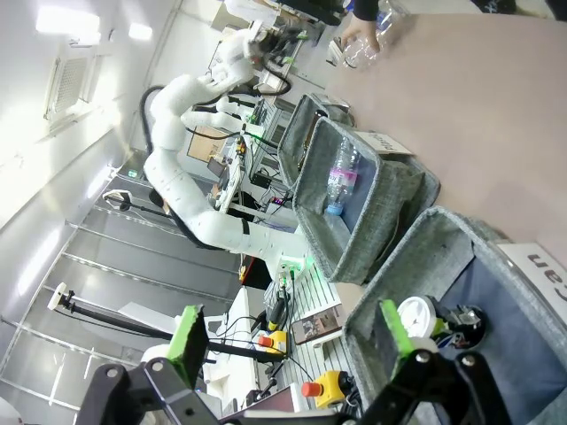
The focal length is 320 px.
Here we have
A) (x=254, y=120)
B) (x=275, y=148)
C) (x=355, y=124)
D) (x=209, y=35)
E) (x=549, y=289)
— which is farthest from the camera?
(x=209, y=35)

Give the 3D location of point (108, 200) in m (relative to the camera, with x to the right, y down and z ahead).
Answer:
(-1.415, -0.147, 2.319)

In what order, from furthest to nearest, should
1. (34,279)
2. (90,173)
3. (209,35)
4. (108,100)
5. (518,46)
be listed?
1. (209,35)
2. (90,173)
3. (108,100)
4. (34,279)
5. (518,46)

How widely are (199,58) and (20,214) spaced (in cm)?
405.2

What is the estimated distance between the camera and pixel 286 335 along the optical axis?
3.399 ft

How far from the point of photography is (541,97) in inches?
11.05

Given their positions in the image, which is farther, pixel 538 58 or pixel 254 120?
pixel 254 120

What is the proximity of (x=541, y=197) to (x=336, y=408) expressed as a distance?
0.651 metres

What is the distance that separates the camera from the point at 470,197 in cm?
37.4

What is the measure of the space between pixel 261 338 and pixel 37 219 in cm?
331.6

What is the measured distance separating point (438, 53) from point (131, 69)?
15.571ft

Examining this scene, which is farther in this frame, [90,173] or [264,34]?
[90,173]

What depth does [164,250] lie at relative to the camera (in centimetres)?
452.3

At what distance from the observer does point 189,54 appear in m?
5.038

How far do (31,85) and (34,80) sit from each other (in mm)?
52

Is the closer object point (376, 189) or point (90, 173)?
point (376, 189)

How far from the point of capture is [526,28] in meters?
0.301

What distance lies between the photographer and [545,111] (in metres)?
0.275

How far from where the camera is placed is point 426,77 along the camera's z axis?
20.40 inches

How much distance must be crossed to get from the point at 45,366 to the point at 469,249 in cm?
364.9

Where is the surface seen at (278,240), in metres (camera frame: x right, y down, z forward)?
(-0.016, 0.073, 1.070)

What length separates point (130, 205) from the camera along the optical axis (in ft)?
7.794

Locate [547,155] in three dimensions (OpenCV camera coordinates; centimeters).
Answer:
(30.1, -7.2, 26.7)
